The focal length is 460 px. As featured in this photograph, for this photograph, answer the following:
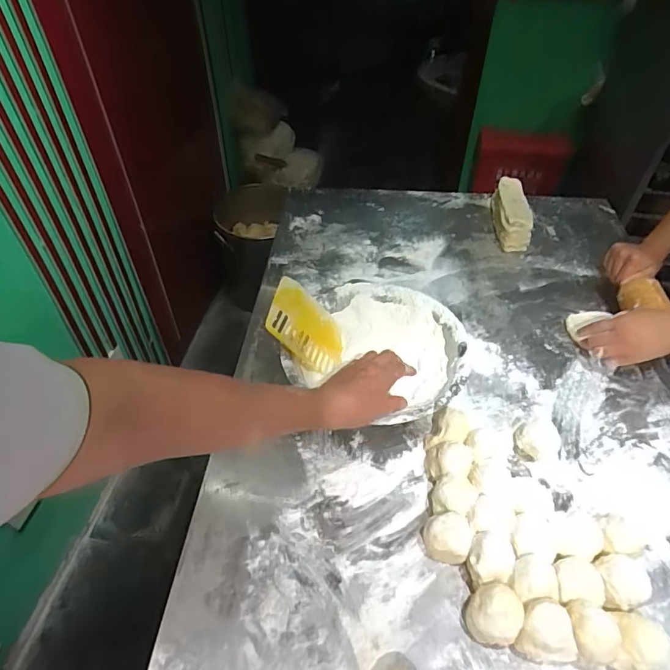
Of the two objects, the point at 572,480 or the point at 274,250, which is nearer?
the point at 572,480

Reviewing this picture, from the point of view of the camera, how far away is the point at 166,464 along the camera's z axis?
156.7 cm

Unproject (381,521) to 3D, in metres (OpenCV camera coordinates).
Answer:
(0.060, 0.244, 0.607)

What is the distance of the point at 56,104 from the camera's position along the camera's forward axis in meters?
1.110

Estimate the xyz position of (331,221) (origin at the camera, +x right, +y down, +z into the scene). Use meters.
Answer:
(-0.009, -0.271, 1.110)

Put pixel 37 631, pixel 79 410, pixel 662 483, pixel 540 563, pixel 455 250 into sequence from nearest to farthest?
pixel 79 410
pixel 540 563
pixel 662 483
pixel 455 250
pixel 37 631

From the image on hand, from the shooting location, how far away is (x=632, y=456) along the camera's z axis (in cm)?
67.2

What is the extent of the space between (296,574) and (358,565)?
0.077m

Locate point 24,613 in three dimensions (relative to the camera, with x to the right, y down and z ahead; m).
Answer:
(-0.818, 0.733, 1.222)

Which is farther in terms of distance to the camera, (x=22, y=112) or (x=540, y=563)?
(x=22, y=112)

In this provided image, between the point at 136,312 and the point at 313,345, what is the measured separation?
38.34 inches

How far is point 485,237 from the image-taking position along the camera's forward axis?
41.43 inches

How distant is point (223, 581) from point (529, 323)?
0.661 m

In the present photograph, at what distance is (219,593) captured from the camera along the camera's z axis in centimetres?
54.8

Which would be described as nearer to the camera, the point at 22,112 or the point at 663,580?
the point at 663,580

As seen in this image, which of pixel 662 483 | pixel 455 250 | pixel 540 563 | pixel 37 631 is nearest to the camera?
pixel 540 563

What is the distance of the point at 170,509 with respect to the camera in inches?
57.97

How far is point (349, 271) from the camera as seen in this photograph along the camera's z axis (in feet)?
3.204

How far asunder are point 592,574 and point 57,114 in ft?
4.525

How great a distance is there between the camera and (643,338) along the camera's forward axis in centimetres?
70.3

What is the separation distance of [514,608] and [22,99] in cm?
129.1

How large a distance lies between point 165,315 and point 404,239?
928 mm

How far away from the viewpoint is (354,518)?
608 mm
